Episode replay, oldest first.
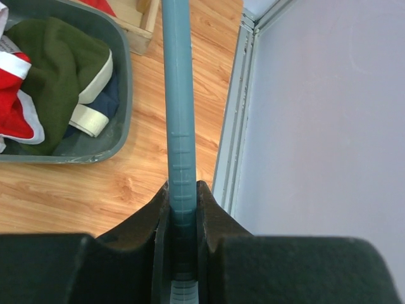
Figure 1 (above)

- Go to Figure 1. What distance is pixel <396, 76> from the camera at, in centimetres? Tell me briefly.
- About 38.5 cm.
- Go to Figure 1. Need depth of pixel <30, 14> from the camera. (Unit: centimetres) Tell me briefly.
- Somewhere near 41.2 cm.
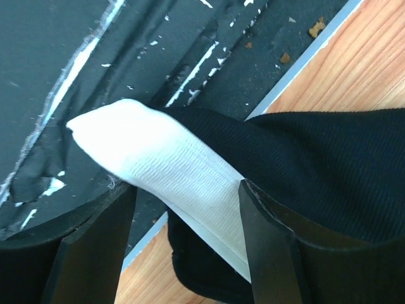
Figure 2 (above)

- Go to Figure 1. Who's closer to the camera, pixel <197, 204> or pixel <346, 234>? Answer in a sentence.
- Pixel <197, 204> is closest.
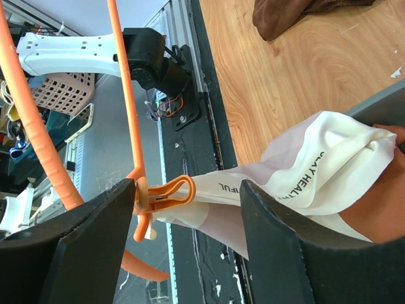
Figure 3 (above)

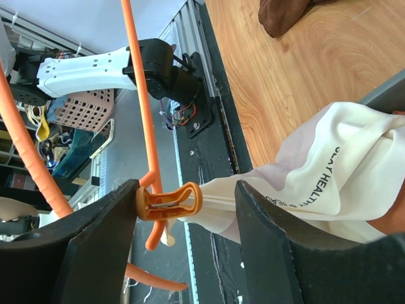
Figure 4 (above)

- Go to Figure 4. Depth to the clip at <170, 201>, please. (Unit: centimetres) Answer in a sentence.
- That's 13.8 cm.
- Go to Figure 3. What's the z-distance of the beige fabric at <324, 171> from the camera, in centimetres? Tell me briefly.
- Approximately 25.1 cm.
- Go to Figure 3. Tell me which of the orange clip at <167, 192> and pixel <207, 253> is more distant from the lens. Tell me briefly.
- Probably pixel <207, 253>.
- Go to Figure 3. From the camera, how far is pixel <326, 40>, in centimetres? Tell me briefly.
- About 37.8 cm from the camera.
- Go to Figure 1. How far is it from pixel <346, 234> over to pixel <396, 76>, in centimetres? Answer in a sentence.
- They're about 23.3 cm apart.
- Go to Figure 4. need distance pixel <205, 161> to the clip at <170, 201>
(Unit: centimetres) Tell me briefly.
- roughly 34.6 cm
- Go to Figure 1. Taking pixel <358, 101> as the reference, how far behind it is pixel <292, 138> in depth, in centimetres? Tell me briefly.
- 9.9 cm more distance.
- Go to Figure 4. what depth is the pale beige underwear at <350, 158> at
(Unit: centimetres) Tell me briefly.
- Close to 22.5 cm.
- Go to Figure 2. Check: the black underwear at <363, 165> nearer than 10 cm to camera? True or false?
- False
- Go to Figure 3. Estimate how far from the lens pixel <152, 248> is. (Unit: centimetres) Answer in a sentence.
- It's about 48.8 cm away.
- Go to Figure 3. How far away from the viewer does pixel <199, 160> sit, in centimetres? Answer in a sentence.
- It's about 47.6 cm away.
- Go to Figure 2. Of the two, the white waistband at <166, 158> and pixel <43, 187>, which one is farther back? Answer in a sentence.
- Pixel <43, 187> is further away.
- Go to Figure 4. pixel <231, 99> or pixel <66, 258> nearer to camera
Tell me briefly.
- Going with pixel <66, 258>.
